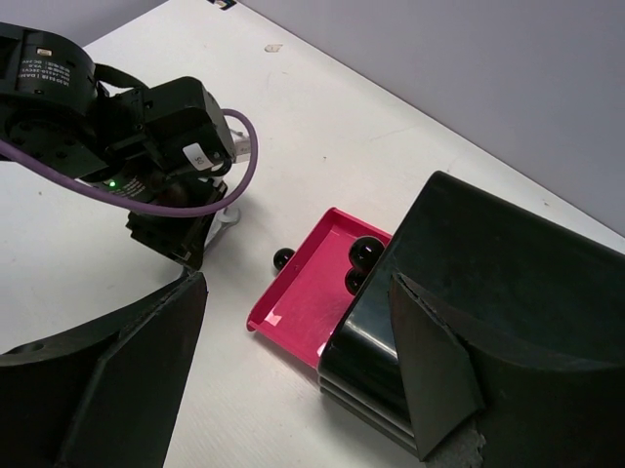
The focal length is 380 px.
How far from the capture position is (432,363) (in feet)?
0.32

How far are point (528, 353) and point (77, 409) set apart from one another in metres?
0.09

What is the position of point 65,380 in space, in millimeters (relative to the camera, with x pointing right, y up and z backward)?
(-43, -25, -66)

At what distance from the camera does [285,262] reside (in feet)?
1.45

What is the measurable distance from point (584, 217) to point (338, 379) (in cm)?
42.4

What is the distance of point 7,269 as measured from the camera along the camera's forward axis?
0.49 meters

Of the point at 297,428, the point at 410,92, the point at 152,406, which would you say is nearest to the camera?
the point at 152,406

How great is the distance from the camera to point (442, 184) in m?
0.30

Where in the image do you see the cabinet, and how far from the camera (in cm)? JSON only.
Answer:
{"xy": [488, 283], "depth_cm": 26.3}

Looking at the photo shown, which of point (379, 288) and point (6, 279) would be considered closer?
point (379, 288)

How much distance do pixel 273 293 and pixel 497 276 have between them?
238mm

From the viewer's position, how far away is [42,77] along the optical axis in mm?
231

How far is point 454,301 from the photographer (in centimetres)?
25.8

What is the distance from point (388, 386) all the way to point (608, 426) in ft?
0.70

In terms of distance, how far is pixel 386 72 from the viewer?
0.59 m

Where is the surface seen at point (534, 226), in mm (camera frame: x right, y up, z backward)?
(164, 10, -281)

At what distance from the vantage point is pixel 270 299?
425 mm

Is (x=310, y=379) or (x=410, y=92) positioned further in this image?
(x=410, y=92)

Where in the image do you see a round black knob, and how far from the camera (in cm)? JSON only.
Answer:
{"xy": [284, 257], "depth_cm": 44.5}

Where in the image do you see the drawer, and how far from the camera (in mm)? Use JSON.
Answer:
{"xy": [317, 287], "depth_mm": 447}
